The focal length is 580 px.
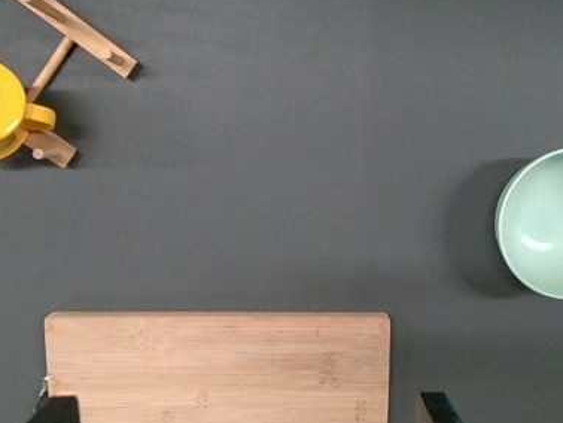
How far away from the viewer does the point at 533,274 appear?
53.6 cm

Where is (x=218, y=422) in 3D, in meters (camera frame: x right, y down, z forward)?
(-0.062, 0.207, 0.565)

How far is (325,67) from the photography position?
53.6 centimetres

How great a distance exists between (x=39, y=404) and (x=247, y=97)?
0.366 m

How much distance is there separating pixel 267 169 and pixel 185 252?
0.112 meters

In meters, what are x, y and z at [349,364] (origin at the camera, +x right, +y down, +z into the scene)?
(0.066, 0.148, 0.557)

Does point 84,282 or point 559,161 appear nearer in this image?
point 559,161

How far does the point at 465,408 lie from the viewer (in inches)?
22.68

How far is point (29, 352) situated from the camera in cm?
56.9

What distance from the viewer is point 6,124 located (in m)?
0.444

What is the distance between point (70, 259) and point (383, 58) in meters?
0.353

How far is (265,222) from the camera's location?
0.553m

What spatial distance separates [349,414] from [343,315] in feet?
0.327

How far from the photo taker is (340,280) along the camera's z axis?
1.838 ft

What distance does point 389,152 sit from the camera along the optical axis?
545 millimetres

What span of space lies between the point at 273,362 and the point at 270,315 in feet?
0.152

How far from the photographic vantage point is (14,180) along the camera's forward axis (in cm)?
54.9

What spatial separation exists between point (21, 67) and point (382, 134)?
0.341 m

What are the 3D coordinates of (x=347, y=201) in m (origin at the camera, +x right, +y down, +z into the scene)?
(0.063, -0.009, 0.551)
